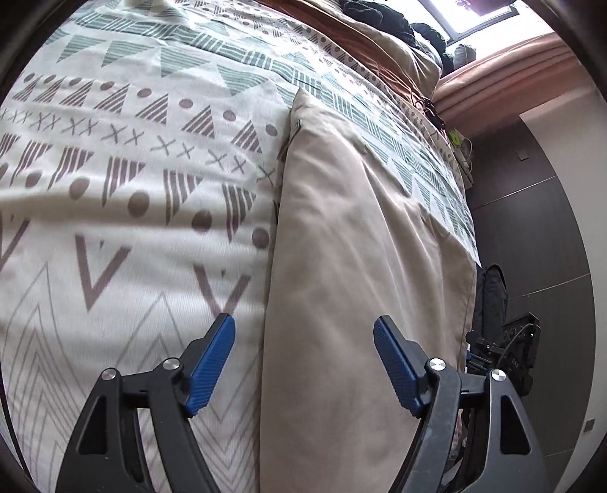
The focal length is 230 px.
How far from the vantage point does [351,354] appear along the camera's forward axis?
124 mm

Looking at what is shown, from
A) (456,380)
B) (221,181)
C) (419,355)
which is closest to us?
(456,380)

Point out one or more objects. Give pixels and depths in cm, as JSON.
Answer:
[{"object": "patterned bed cover", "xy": [114, 190], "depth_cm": 10.8}, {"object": "beige garment", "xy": [364, 266], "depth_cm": 14.7}]

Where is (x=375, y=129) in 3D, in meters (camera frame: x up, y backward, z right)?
(0.239, -0.376, 0.139)

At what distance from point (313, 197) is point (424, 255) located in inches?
5.86

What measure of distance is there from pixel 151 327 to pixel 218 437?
0.08 metres

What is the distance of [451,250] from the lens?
0.27 m

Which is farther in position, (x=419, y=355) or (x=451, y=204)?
(x=451, y=204)

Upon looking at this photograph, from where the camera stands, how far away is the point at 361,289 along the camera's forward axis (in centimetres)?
14.0

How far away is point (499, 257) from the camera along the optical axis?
111.5cm

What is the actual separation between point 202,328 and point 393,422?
0.478 ft

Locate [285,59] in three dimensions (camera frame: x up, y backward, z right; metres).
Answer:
(0.322, -0.279, -0.025)

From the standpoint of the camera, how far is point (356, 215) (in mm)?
156

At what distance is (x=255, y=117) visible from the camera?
0.674ft

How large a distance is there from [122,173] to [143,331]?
10.4 cm

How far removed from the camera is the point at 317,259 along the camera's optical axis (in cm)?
13.7

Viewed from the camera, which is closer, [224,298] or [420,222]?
[224,298]

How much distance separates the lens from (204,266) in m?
0.14
